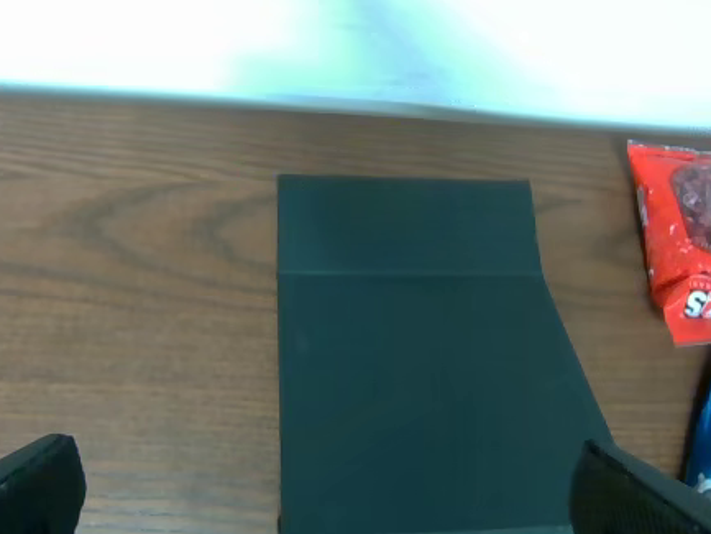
Input: Point (256,130) — depth in meters?
Output: about 0.412 m
Input: I'd like the distance from the camera to point (288,352). (Unit: meters)
Output: about 0.339 m
Input: Find the distance between point (541,105) and point (46,382). (Unit: meters)
Output: about 0.432 m
Input: Which one is closer to the lens, point (541,105) or point (181,227), in this image?
Output: point (181,227)
Input: dist point (112,480) to point (256,130) in meters?
Output: about 0.268 m
Input: Estimate the camera's range to point (46,382). (Unit: meters)
Output: about 0.336 m
